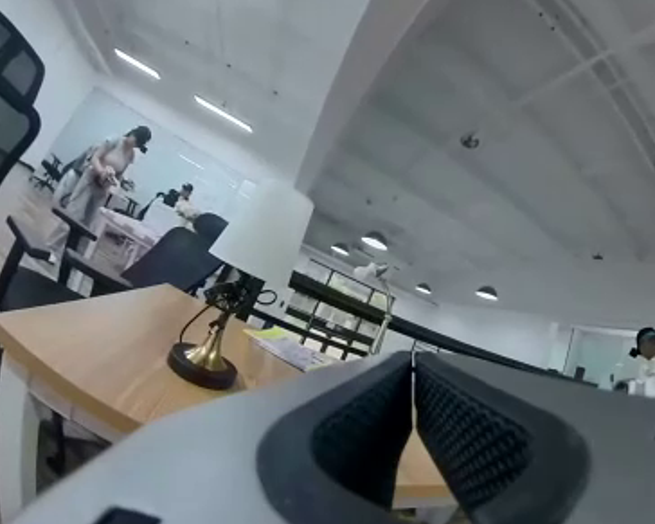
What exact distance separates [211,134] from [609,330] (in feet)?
32.994

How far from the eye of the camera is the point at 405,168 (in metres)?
4.424

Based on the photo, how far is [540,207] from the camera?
3403 mm

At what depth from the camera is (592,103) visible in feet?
4.852

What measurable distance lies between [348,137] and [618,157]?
4.069m

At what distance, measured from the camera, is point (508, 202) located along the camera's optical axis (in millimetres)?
3778

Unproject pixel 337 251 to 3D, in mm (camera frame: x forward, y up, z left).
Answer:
(6787, 261, -234)

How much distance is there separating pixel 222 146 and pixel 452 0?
5.089m

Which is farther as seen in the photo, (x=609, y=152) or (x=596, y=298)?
(x=596, y=298)

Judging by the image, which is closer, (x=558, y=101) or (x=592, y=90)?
(x=592, y=90)

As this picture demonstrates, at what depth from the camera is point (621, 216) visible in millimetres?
2440

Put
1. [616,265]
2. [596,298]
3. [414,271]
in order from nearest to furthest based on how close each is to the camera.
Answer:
[616,265]
[596,298]
[414,271]

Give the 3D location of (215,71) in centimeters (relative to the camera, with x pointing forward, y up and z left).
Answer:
(462.0, 358.3, 240.6)

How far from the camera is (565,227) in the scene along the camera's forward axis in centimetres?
342.0

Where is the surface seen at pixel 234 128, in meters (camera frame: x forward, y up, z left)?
(5.414, 2.712, 2.059)

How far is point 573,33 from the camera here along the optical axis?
3.449 ft

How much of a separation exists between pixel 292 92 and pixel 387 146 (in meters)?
1.932

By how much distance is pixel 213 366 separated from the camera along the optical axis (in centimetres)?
50.4

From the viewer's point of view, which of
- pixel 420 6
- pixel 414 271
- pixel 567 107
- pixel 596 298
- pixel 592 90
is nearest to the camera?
pixel 420 6

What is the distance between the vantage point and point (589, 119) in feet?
5.415

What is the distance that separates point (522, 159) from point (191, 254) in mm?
3676

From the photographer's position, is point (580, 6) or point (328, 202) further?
point (328, 202)

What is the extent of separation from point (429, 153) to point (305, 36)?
2468mm
